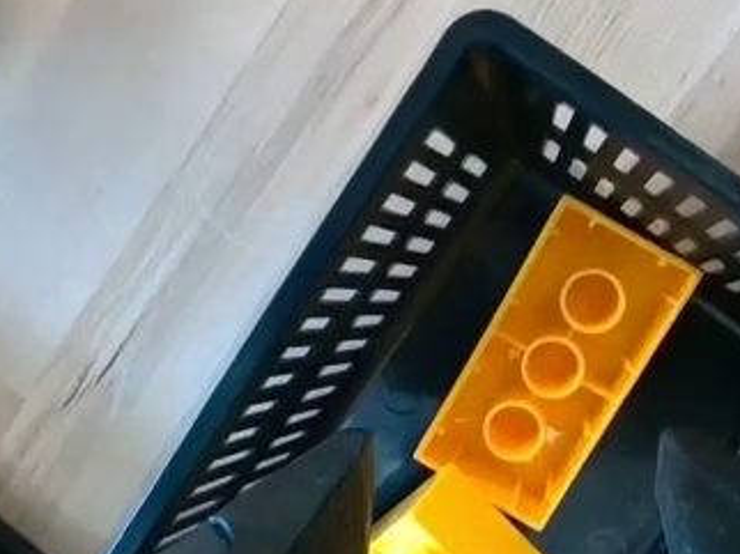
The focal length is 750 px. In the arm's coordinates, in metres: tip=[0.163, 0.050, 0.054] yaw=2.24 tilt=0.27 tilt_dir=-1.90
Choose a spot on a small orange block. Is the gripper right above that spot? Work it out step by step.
Small orange block: at (600, 293)
Spot straight below the gripper: (543, 403)
Gap right in the picture ≈ 0.012 m
Gap up in the picture ≈ 0.023 m
Picture right, in the arm's axes = (cos(yaw), sin(yaw)) = (cos(2.24), sin(2.24)) = (-0.620, 0.784)
Picture up, in the arm's axes = (-sin(yaw), cos(yaw)) = (-0.784, -0.620)
Move = gap right × picture right + gap up × picture up = 0.012 × (-0.620, 0.784) + 0.023 × (-0.784, -0.620) = (-0.025, -0.005) m
Target = tip + move = (0.163, 0.050) + (-0.025, -0.005) = (0.138, 0.045) m
Distance to move = √((-0.025)² + (-0.005)²) = 0.025 m
Lined up (within 0.02 m)? 0.025 ≥ 0.02, so no
